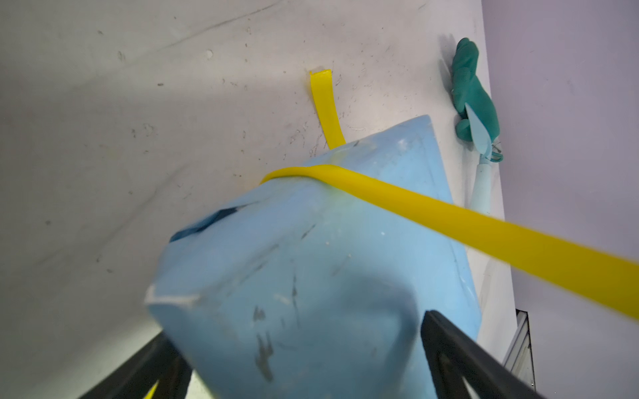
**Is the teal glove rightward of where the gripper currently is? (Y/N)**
Y.

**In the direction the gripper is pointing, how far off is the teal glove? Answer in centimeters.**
27.3

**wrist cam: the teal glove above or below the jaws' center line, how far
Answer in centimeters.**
up 8.1

